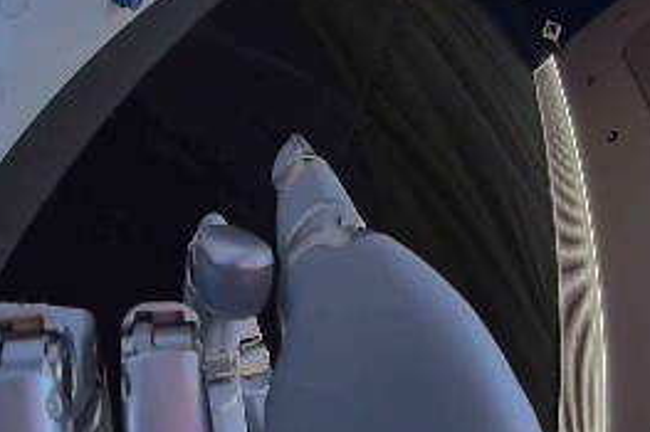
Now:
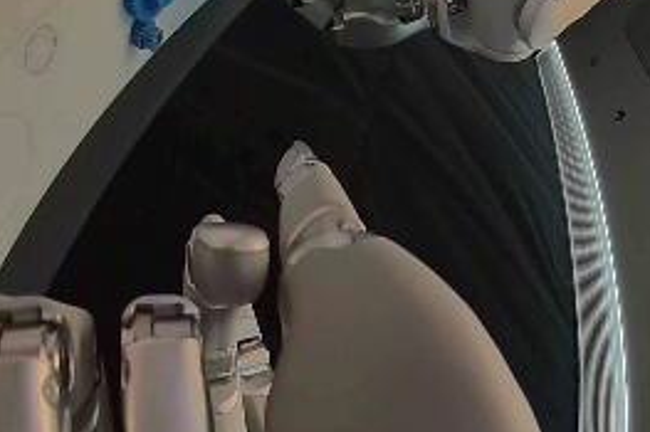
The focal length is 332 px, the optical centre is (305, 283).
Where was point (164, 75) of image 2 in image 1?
[146, 43]
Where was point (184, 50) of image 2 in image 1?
[168, 20]
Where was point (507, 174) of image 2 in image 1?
[497, 183]
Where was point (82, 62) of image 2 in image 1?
[58, 13]
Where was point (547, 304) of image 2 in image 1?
[531, 318]
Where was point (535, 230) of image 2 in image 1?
[522, 242]
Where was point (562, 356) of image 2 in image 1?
[543, 372]
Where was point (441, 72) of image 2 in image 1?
[436, 77]
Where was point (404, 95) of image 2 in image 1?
[396, 94]
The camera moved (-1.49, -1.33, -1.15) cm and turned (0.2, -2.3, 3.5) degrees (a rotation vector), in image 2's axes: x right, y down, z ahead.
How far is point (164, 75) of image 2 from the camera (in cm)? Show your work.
Same point in image 1: (146, 43)
Lens distortion: too large to triangulate
Depth ≈ 32.1 cm
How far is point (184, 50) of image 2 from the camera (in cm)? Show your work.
Same point in image 1: (168, 20)
Lens distortion: too large to triangulate
Depth ≈ 33.7 cm
